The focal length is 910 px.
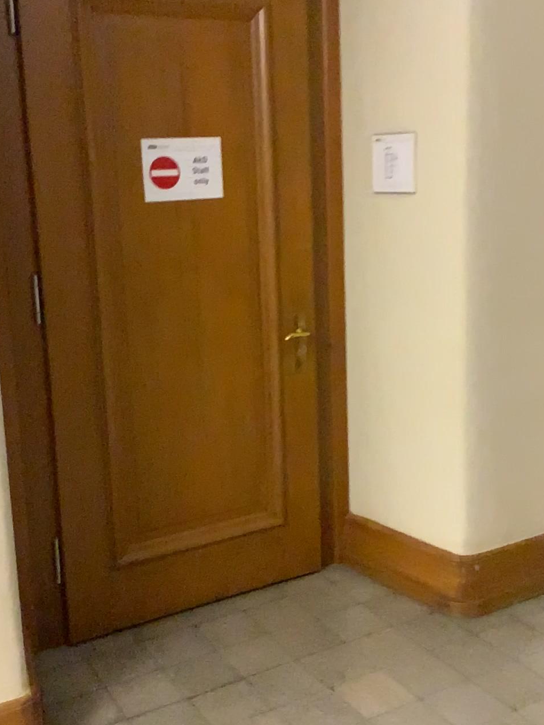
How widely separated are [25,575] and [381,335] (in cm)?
154

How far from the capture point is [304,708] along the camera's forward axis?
2.82m

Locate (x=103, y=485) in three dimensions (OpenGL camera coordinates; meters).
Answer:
(-0.59, -0.43, -3.20)

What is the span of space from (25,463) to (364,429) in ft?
4.32

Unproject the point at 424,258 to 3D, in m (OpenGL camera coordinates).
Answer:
(0.54, 0.37, -3.20)

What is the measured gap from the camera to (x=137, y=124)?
9.96ft

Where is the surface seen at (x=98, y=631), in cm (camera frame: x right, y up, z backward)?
(-61, -95, -328)

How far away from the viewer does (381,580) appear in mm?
3618

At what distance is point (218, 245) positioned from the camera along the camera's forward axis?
3.27 meters

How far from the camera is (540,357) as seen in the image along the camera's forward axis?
11.0ft

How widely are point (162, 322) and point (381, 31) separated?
130cm

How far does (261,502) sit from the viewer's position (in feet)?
11.7

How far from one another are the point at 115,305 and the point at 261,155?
774 millimetres

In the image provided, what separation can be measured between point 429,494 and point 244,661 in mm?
897

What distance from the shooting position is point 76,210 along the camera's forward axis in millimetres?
2973

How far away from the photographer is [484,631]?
3.23m

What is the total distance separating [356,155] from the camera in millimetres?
3397

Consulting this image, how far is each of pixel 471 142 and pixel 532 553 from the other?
1551 mm
